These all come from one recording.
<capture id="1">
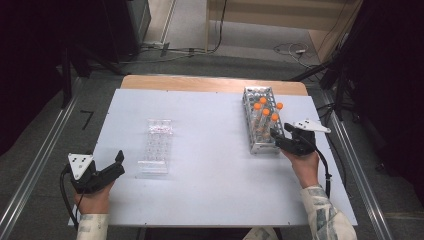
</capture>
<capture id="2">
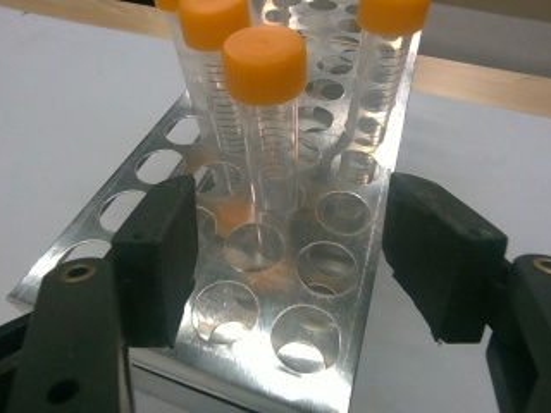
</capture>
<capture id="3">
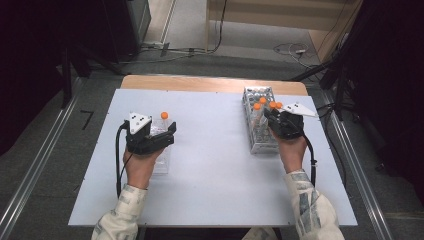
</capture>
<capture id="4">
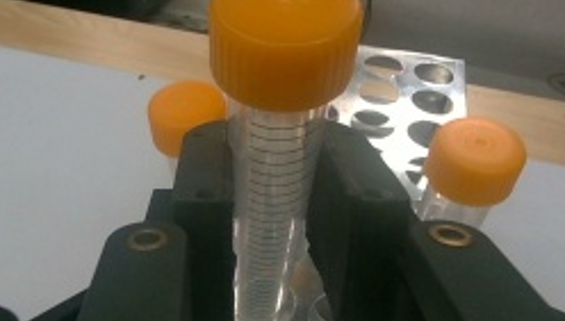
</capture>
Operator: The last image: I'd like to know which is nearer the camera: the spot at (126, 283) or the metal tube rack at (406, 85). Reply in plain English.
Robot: The spot at (126, 283), I think.
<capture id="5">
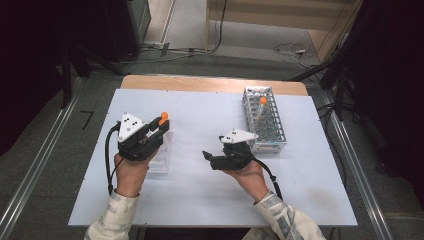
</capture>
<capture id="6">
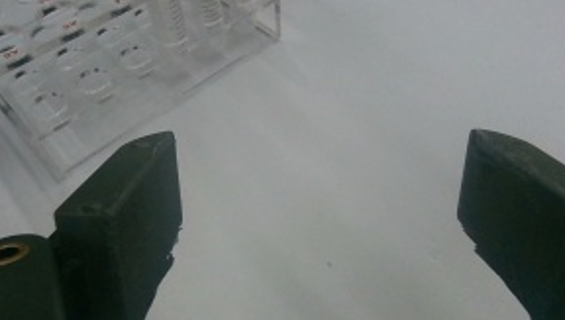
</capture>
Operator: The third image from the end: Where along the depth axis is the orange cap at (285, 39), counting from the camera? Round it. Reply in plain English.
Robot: It's about 2 inches away.
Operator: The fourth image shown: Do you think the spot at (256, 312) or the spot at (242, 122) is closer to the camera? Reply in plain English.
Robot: That would be the spot at (242, 122).
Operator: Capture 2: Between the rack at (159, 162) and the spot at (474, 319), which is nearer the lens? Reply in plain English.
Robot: The closer one is the spot at (474, 319).
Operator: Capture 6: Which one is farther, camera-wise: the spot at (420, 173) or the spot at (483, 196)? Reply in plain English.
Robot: It would be the spot at (420, 173).
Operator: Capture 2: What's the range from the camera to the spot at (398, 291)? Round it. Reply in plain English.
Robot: It's about 8 inches away.
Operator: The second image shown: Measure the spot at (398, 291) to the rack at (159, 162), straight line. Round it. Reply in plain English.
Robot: It's about 5 inches.
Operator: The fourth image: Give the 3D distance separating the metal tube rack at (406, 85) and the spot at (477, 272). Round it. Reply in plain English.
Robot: It comes to 7 inches.
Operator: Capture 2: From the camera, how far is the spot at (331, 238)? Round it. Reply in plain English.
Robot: Around 5 inches.
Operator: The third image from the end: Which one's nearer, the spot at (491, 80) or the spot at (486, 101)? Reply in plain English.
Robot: Going with the spot at (486, 101).
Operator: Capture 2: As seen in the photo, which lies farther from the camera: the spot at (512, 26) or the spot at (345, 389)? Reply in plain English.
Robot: The spot at (512, 26) is the more distant one.
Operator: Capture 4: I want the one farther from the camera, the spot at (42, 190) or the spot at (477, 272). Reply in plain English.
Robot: The spot at (42, 190) is further away.
